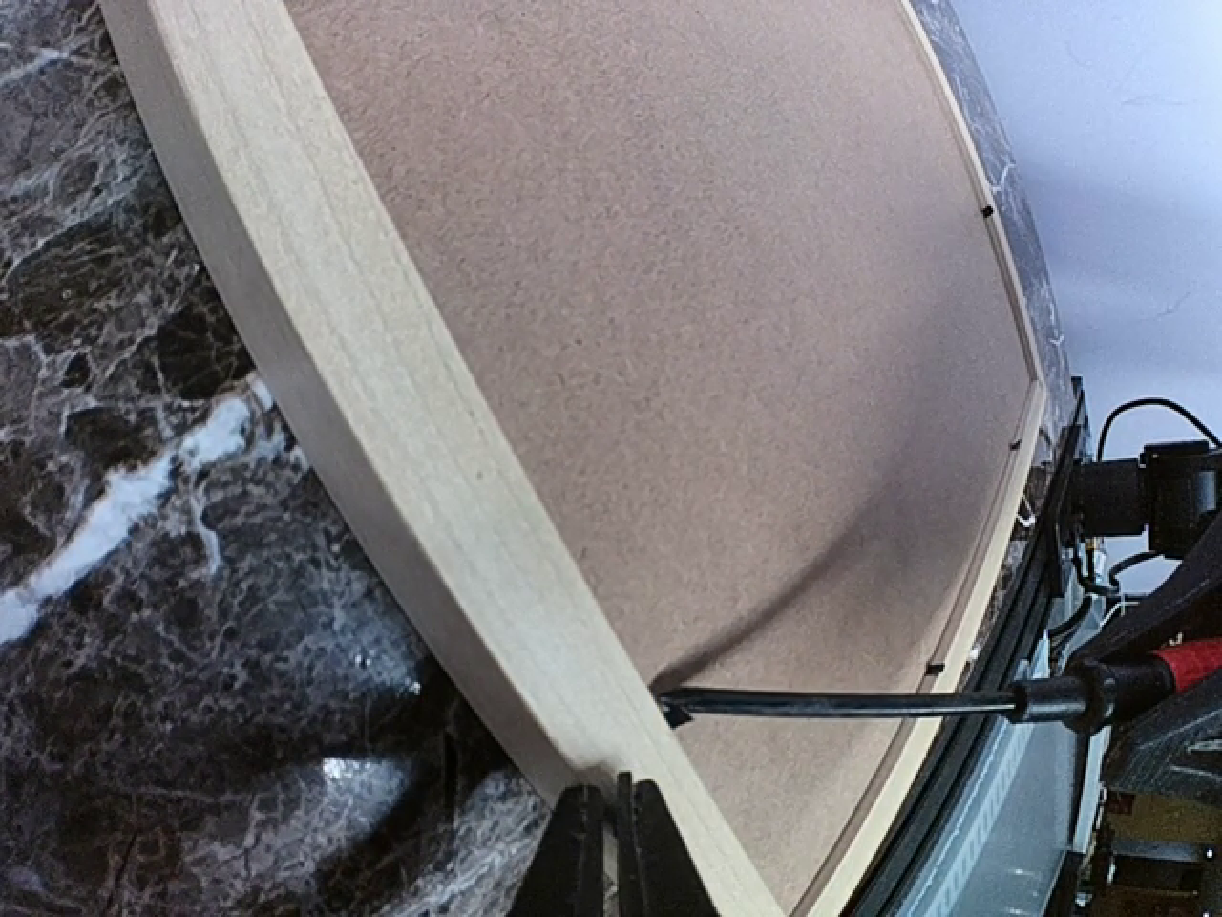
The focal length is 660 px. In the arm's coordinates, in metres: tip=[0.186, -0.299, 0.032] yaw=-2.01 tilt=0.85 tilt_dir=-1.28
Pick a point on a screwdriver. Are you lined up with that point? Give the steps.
Screwdriver: pixel (1096, 696)
Going straight down, the gripper lands at: (521, 767)
Error right in the image ≈ 0.078 m
Error up in the image ≈ 0.006 m
Image right, in the arm's axes = (cos(yaw), sin(yaw)) = (cos(-2.01), sin(-2.01)) = (-0.425, -0.905)
Image up, in the arm's axes = (-sin(yaw), cos(yaw)) = (0.905, -0.425)
Move = error right · image right + error up · image up = 0.078 · (-0.425, -0.905) + 0.006 · (0.905, -0.425) = (-0.028, -0.073) m
Goal = tip + move = (0.186, -0.299) + (-0.028, -0.073) = (0.158, -0.372) m
Length of the move = √((-0.028)² + (-0.073)²) = 0.078 m
Lined up (within 0.02 m)? 0.078 ≥ 0.02, so no
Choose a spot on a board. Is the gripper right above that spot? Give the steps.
Board: pixel (680, 409)
Going straight down, the gripper lands at: (521, 767)
Error right in the image ≈ 0.024 m
Error up in the image ≈ 0.065 m
Image right, in the arm's axes = (cos(yaw), sin(yaw)) = (cos(-2.01), sin(-2.01)) = (-0.425, -0.905)
Image up, in the arm's axes = (-sin(yaw), cos(yaw)) = (0.905, -0.425)
Move = error right · image right + error up · image up = 0.024 · (-0.425, -0.905) + 0.065 · (0.905, -0.425) = (0.049, -0.049) m
Goal = tip + move = (0.186, -0.299) + (0.049, -0.049) = (0.235, -0.348) m
Length of the move = √(0.049² + (-0.049)²) = 0.069 m
Lined up (within 0.02 m)? 0.069 ≥ 0.02, so no
